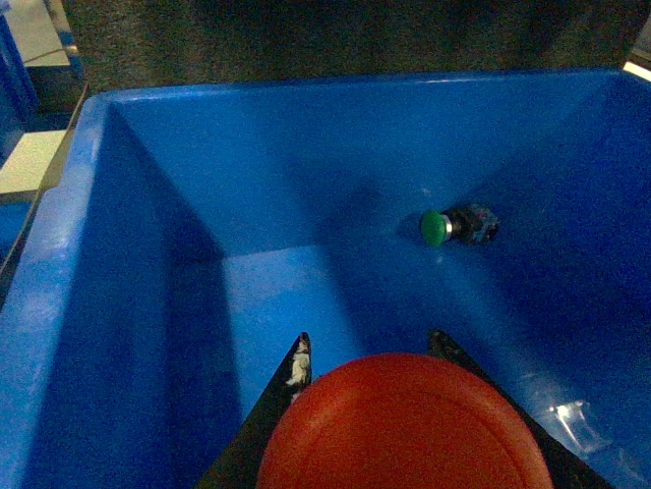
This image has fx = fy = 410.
In image terms, the vertical direction the green button at (458, 225) must move to reach the wide red cap at (407, 433) is down.
Compared with the wide red cap at (407, 433), the green button at (458, 225) is, in distance from the camera, farther.
